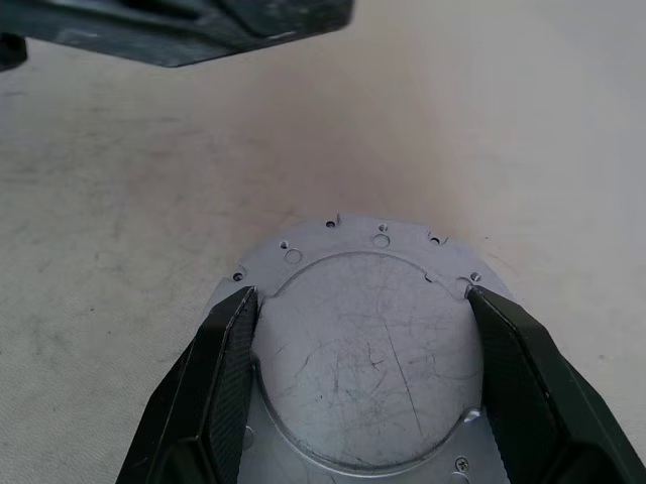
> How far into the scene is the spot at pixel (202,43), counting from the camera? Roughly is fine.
0.07 m
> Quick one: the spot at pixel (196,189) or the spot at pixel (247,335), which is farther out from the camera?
the spot at pixel (196,189)
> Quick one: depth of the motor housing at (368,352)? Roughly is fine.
0.09 m
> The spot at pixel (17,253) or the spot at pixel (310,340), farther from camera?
the spot at pixel (17,253)
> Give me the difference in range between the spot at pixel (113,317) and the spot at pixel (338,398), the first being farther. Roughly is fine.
0.03 m
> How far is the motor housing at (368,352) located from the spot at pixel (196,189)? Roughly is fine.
0.09 m
